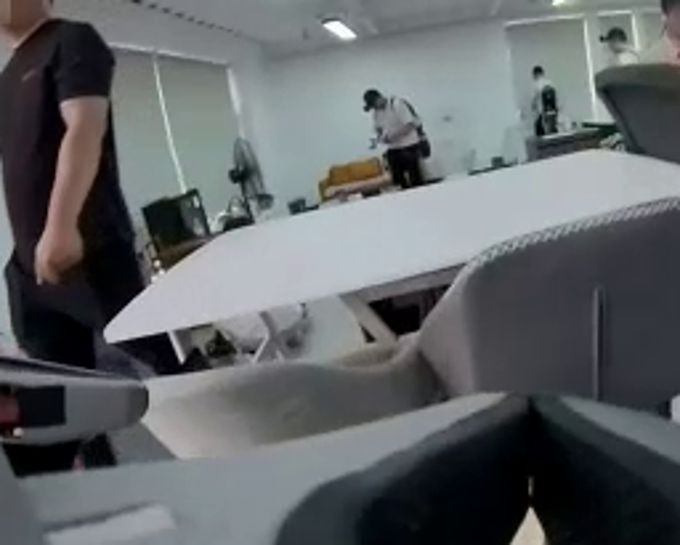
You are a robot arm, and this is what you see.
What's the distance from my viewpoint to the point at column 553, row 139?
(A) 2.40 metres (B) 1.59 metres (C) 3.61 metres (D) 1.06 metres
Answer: C
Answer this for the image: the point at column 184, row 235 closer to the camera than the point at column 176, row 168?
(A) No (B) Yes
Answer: B
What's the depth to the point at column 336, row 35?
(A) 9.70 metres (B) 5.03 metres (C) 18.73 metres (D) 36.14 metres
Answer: B
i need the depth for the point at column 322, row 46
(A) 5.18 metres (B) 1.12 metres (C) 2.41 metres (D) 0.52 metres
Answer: A
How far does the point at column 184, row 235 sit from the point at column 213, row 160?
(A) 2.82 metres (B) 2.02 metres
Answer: B
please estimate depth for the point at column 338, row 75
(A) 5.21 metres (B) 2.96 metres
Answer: A
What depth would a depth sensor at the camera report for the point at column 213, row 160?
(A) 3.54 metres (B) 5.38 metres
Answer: B
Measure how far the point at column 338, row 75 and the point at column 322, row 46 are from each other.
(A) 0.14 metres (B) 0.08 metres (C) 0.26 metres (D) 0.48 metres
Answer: D
